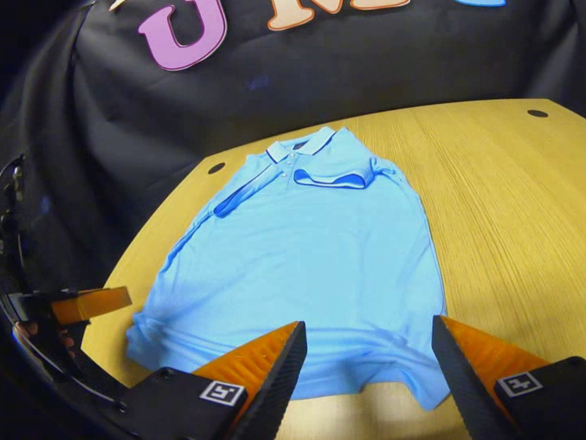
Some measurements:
<question>Measure the spot at pixel column 392, row 70 to the light blue polo shirt at column 308, row 257, straight line.</question>
<answer>564 mm</answer>
<question>Measure the spot at pixel column 329, row 314 to the spot at pixel column 305, row 217, straight line.</question>
<answer>163 mm</answer>
<question>Measure the spot at pixel column 170, row 108 to the spot at pixel column 404, row 76, straight line.</question>
<answer>687 mm</answer>
<question>Measure the spot at pixel column 456, row 147 to the spot at pixel column 186, row 191, straight line.</question>
<answer>610 mm</answer>
<question>which one is more distant the light blue polo shirt at column 308, row 257 or the spot at pixel column 456, row 147</question>
<answer>The spot at pixel column 456, row 147</answer>
<question>Between the spot at pixel column 170, row 108 and the spot at pixel column 329, row 314, which is nearer the lens?</question>
<answer>The spot at pixel column 329, row 314</answer>
<question>Give the depth of the spot at pixel column 392, row 70 relative to the camera.</question>
<answer>507 mm</answer>
